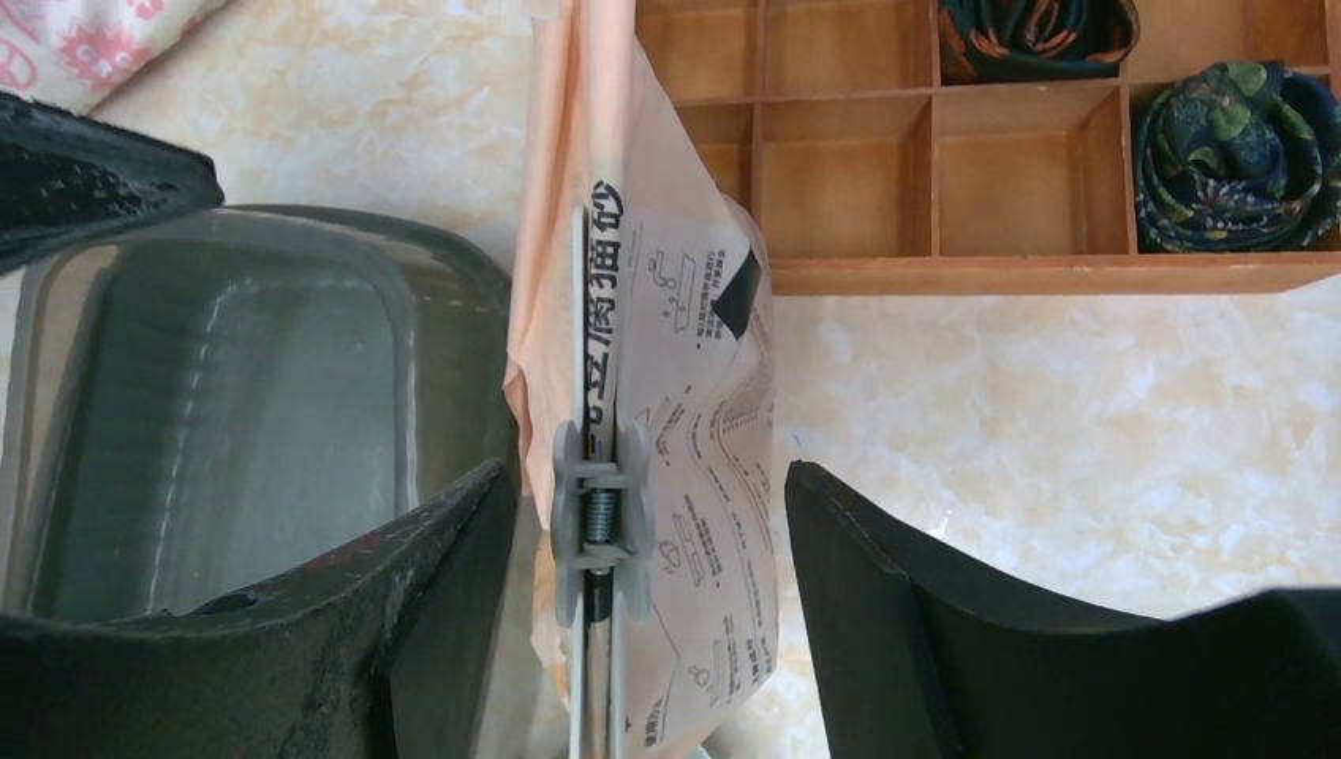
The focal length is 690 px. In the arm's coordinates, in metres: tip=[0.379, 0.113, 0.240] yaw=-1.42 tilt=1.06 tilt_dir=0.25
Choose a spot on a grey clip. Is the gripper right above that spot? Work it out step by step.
Grey clip: at (584, 475)
Spot straight below the gripper: (701, 490)
Gap right in the image ≈ -0.017 m
Gap up in the image ≈ 0.001 m
Image right, in the arm's axes = (cos(yaw), sin(yaw)) = (cos(-1.42), sin(-1.42)) = (0.150, -0.989)
Image up, in the arm's axes = (-sin(yaw), cos(yaw)) = (0.989, 0.150)
Move = gap right · image right + gap up · image up = -0.017 · (0.150, -0.989) + 0.001 · (0.989, 0.150) = (-0.002, 0.017) m
Target = tip + move = (0.379, 0.113) + (-0.002, 0.017) = (0.377, 0.130) m
Length of the move = √((-0.002)² + 0.017²) = 0.017 m
Lined up (within 0.02 m)? 0.017 < 0.02, so yes
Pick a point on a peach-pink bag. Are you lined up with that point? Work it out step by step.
Peach-pink bag: at (691, 378)
Spot straight below the gripper: (701, 490)
Gap right in the image ≈ -0.002 m
Gap up in the image ≈ 0.036 m
Image right, in the arm's axes = (cos(yaw), sin(yaw)) = (cos(-1.42), sin(-1.42)) = (0.150, -0.989)
Image up, in the arm's axes = (-sin(yaw), cos(yaw)) = (0.989, 0.150)
Move = gap right · image right + gap up · image up = -0.002 · (0.150, -0.989) + 0.036 · (0.989, 0.150) = (0.035, 0.007) m
Target = tip + move = (0.379, 0.113) + (0.035, 0.007) = (0.414, 0.120) m
Length of the move = √(0.035² + 0.007²) = 0.036 m
Lined up (within 0.02 m)? 0.036 ≥ 0.02, so no
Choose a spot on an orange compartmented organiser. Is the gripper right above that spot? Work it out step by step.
Orange compartmented organiser: at (868, 157)
Spot straight below the gripper: (701, 490)
Gap right in the image ≈ 0.078 m
Gap up in the image ≈ 0.182 m
Image right, in the arm's axes = (cos(yaw), sin(yaw)) = (cos(-1.42), sin(-1.42)) = (0.150, -0.989)
Image up, in the arm's axes = (-sin(yaw), cos(yaw)) = (0.989, 0.150)
Move = gap right · image right + gap up · image up = 0.078 · (0.150, -0.989) + 0.182 · (0.989, 0.150) = (0.192, -0.050) m
Target = tip + move = (0.379, 0.113) + (0.192, -0.050) = (0.571, 0.063) m
Length of the move = √(0.192² + (-0.050)²) = 0.198 m
Lined up (within 0.02 m)? 0.198 ≥ 0.02, so no
